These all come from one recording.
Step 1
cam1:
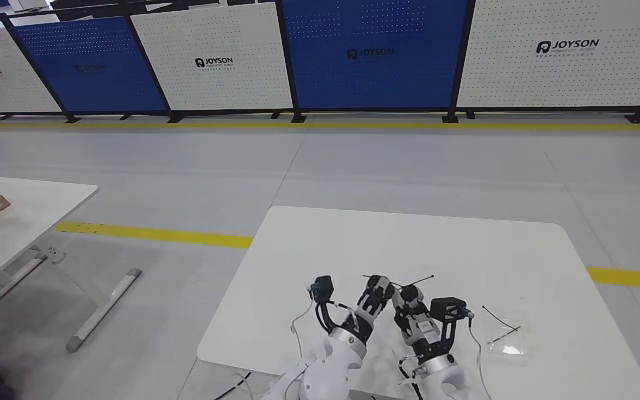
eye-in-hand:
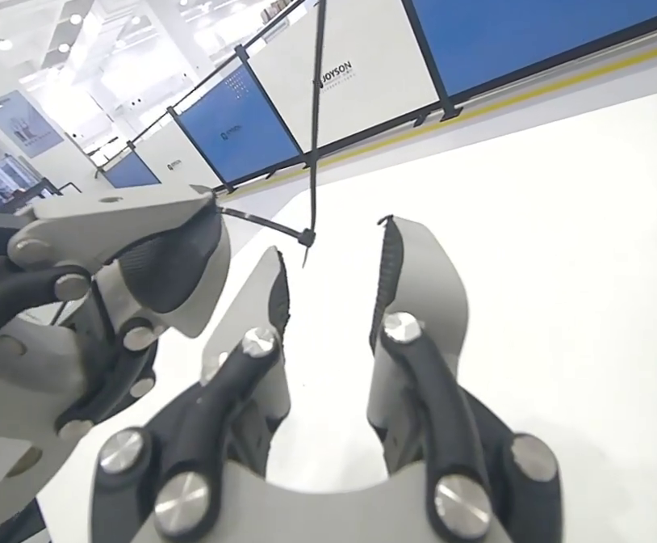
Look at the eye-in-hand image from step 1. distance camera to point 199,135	3.81 m
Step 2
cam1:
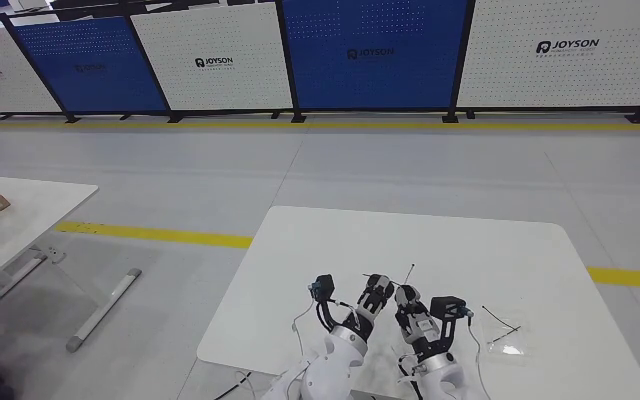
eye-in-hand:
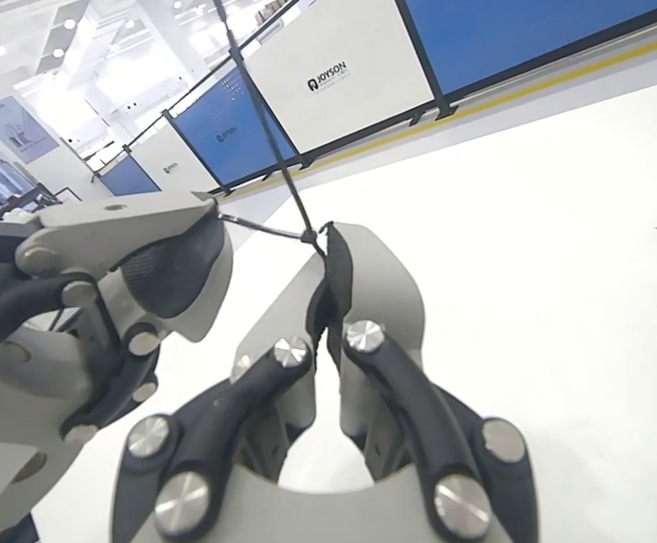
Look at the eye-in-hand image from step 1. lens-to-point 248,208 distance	3.27 m
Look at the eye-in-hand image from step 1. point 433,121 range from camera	2.41 m
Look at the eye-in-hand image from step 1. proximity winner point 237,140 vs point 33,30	point 237,140
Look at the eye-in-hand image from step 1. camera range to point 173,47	6.53 m
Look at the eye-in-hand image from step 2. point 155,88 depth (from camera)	6.48 m
